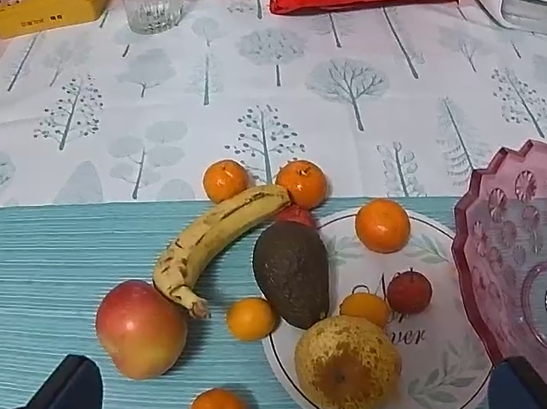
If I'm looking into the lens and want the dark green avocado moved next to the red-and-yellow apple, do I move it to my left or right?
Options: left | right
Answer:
right
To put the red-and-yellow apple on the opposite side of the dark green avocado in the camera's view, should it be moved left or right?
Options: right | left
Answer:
right
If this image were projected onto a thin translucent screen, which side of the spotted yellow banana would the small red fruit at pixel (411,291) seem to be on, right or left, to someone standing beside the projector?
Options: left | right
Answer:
right
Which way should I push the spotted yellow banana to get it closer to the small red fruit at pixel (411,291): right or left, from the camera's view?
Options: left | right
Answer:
right
